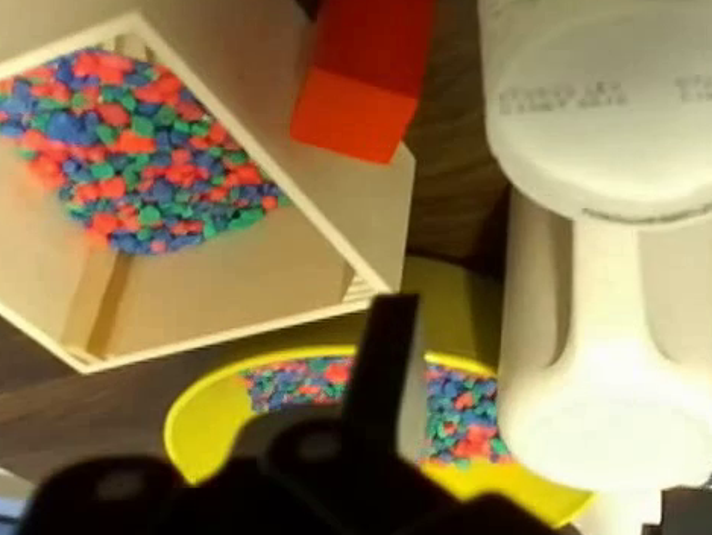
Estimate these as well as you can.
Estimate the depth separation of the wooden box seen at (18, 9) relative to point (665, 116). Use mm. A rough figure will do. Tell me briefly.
Around 116 millimeters deeper.
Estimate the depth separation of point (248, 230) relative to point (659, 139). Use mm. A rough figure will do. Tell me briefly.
Around 215 millimeters deeper.
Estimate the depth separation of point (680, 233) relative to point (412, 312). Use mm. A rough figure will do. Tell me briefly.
Around 174 millimeters deeper.
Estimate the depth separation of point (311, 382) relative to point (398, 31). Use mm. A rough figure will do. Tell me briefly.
Around 150 millimeters deeper.
